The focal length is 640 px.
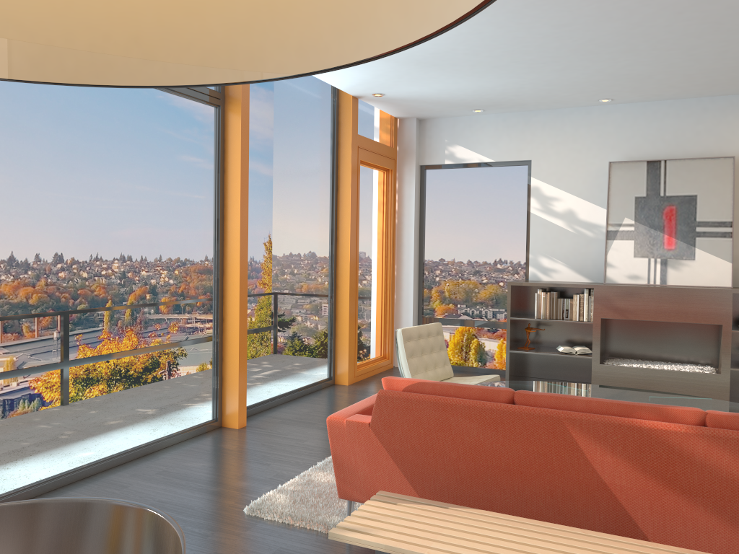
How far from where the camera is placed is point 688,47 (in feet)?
16.8

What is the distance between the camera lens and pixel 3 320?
11.7 ft

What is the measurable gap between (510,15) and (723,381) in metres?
4.06

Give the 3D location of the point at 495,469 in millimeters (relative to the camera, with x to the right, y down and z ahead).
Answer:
(567, 891, 2882)

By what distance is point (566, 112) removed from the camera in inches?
289

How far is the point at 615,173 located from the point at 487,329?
2336 millimetres

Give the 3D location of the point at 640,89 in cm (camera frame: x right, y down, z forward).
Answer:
(273, -184, 644)

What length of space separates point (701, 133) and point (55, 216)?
6.23 metres

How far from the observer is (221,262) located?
5228 millimetres

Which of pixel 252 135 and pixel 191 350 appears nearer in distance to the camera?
pixel 191 350

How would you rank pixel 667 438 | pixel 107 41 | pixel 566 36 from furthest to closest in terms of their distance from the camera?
pixel 566 36 > pixel 667 438 > pixel 107 41

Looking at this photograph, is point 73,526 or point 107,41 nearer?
point 107,41

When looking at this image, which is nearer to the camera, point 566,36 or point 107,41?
point 107,41

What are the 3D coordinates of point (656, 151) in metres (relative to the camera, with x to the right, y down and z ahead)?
(3.11, -1.30, 6.94)

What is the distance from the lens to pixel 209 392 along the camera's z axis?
5192 mm

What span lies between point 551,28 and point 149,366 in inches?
151

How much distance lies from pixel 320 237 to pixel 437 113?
2272mm

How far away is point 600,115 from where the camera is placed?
718 cm

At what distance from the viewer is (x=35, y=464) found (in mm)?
3773

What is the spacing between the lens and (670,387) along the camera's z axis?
6.31 m

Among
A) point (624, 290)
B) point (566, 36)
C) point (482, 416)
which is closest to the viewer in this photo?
point (482, 416)

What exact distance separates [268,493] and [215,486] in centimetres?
39

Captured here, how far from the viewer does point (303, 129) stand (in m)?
6.39
